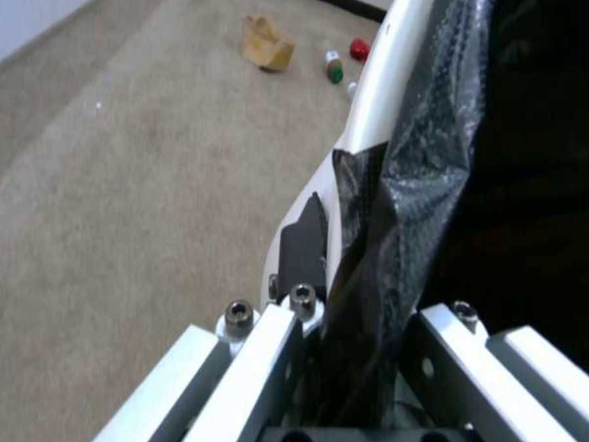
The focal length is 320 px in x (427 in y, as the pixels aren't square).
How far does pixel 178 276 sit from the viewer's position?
1.541 ft

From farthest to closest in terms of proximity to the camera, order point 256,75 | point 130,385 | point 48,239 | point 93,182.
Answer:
point 256,75 > point 93,182 > point 48,239 > point 130,385

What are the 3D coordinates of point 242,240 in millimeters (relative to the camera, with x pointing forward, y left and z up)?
(539, 87, -25)

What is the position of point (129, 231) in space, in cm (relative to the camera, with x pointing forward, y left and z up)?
(49.6, 25.7, -1.2)

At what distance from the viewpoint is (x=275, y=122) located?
30.77 inches

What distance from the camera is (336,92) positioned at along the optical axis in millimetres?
964

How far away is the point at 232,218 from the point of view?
0.563 meters

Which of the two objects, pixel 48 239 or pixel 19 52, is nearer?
pixel 48 239

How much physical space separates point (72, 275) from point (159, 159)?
9.08 inches

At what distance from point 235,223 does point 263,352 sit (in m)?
0.487

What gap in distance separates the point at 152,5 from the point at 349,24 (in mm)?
821

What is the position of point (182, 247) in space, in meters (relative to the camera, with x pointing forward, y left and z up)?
(0.502, 0.177, -0.031)

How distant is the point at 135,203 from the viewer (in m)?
0.530

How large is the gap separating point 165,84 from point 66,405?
0.580m

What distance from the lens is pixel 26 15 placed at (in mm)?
671

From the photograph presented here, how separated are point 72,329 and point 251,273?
9.40 inches

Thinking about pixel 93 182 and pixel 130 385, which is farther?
pixel 93 182

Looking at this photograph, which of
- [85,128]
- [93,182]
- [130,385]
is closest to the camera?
[130,385]

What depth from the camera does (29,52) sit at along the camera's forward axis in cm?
69.4

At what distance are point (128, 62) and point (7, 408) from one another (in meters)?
0.636

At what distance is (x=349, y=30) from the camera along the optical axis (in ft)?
4.460

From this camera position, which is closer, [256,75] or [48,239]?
[48,239]

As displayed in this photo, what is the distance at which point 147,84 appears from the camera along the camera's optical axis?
74.2cm
